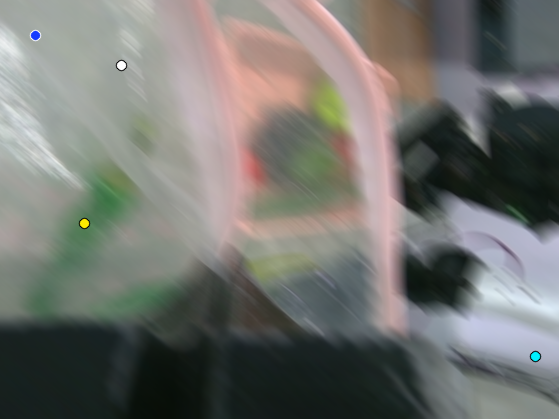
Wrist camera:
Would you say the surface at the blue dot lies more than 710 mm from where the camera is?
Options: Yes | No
No
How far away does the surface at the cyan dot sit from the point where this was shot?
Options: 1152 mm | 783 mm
783 mm
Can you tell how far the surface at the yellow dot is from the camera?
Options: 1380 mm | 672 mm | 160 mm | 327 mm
327 mm
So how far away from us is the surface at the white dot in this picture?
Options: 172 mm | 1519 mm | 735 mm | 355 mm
355 mm
